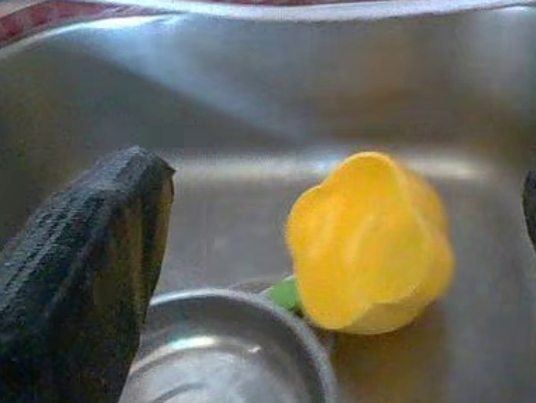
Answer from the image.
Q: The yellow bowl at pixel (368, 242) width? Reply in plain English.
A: Around 99 mm, I'd say.
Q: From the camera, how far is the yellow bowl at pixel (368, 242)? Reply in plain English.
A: Depth: 322 mm.
